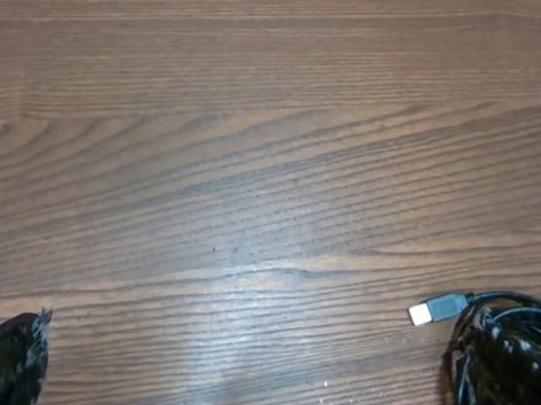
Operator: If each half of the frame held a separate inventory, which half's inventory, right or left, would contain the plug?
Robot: Right.
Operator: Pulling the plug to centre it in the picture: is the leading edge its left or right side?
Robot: Left.
